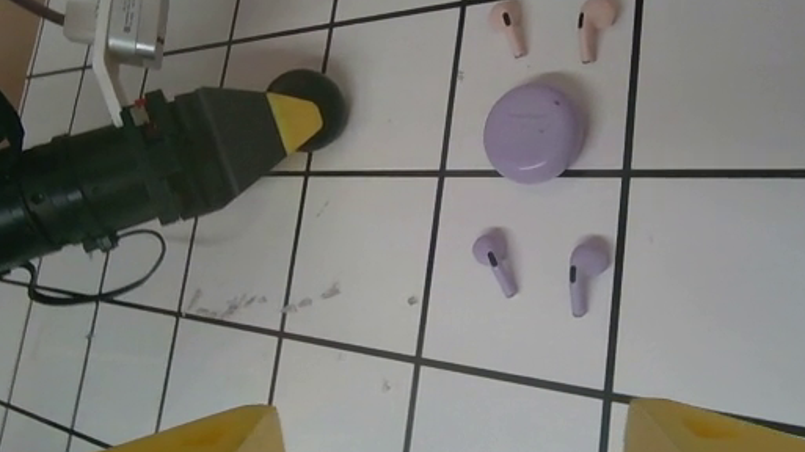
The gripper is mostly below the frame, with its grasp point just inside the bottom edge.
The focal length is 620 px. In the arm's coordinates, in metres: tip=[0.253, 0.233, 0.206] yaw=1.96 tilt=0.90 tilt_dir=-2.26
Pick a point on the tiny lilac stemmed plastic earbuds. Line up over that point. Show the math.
Tiny lilac stemmed plastic earbuds: pixel (495, 264)
Going straight down, the gripper lands at: (696, 403)
Gap right in the picture ≈ -0.082 m
Gap up in the picture ≈ 0.065 m
Picture right, in the arm's axes = (cos(yaw), sin(yaw)) = (cos(1.96), sin(1.96)) = (-0.379, 0.925)
Picture up, in the arm's axes = (-sin(yaw), cos(yaw)) = (-0.925, -0.379)
Move = gap right × picture right + gap up × picture up = -0.082 × (-0.379, 0.925) + 0.065 × (-0.925, -0.379) = (-0.029, -0.100) m
New position = tip + move = (0.253, 0.233) + (-0.029, -0.100) = (0.224, 0.133) m
Length of the move = √((-0.029)² + (-0.100)²) = 0.104 m
Lined up before moving (within 0.02 m)? 0.104 ≥ 0.02, so no
